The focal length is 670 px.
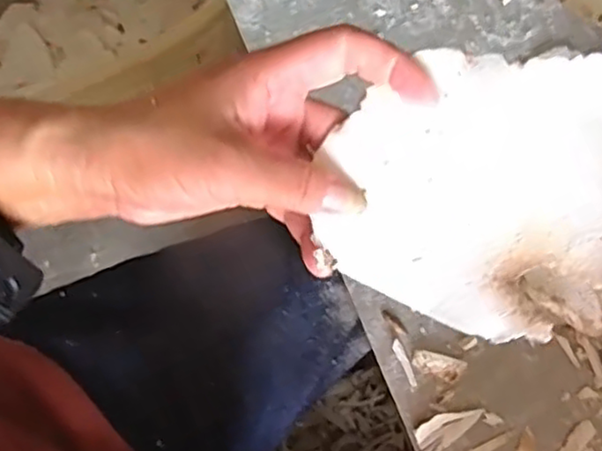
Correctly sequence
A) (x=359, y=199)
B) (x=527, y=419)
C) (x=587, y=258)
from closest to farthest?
(x=587, y=258) → (x=359, y=199) → (x=527, y=419)

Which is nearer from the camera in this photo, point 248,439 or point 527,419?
point 527,419

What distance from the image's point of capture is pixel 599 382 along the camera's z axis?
372 mm

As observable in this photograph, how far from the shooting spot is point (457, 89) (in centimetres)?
29.0

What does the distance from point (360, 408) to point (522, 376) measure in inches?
11.45

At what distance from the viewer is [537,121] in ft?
0.909

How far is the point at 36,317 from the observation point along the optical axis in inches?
16.99

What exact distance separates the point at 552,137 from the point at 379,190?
0.075 m

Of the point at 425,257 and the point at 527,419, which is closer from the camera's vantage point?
the point at 425,257

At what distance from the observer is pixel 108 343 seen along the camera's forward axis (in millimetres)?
412

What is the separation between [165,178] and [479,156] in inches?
5.02

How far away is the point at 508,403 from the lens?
1.237 feet

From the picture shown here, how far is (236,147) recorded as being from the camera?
265 mm

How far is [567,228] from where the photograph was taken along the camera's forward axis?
10.50 inches

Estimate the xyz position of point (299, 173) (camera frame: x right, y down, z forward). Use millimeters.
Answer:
(0, -20, 273)

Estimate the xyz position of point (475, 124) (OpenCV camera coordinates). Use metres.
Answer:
(0.074, -0.043, 0.284)

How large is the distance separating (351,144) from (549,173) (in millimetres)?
85

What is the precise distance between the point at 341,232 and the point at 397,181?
0.032 meters

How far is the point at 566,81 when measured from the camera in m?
0.275

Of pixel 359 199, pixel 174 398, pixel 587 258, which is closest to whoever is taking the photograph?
pixel 587 258

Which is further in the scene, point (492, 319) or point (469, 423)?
point (469, 423)

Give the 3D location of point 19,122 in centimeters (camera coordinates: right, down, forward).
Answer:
(-10.7, -3.8, 27.9)
